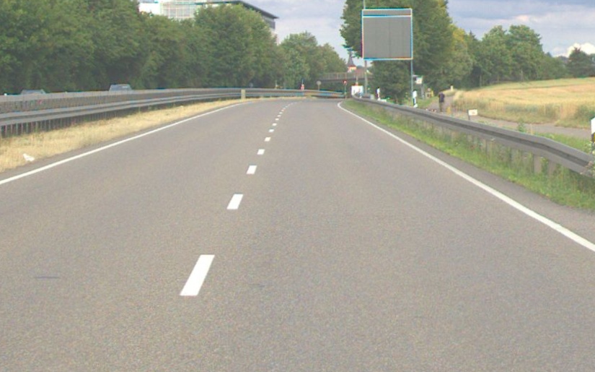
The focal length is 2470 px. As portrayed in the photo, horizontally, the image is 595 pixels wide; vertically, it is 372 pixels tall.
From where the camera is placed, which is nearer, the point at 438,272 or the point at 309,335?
the point at 309,335

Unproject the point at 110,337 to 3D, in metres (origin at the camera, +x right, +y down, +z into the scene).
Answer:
(-1.12, 0.90, 14.90)

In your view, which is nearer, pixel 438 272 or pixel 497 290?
pixel 497 290

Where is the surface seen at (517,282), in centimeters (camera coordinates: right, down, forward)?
(172, 75, 1939)

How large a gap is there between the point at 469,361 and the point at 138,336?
226 cm

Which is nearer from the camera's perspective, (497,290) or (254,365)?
(254,365)

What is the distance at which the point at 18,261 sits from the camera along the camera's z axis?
20.8m

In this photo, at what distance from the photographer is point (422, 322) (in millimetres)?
16002

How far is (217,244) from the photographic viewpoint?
2315cm

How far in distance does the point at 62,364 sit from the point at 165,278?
5730 mm

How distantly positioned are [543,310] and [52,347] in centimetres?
385

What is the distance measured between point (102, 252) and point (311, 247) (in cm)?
216

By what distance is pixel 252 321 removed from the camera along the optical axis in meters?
16.1

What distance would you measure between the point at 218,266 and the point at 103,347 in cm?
572

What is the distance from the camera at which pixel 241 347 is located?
1454cm

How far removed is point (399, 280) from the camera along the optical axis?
1921 centimetres

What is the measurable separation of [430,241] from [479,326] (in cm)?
831

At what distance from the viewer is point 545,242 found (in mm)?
23840

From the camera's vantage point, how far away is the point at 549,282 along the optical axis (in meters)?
19.1

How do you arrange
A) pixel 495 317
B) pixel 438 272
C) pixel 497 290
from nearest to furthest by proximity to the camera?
pixel 495 317 < pixel 497 290 < pixel 438 272

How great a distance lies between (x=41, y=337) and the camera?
14848mm

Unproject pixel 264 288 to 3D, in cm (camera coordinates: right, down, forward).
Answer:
(-25, 76, 1864)

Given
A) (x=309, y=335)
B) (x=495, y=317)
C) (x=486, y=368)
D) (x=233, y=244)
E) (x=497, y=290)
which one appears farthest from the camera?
(x=233, y=244)
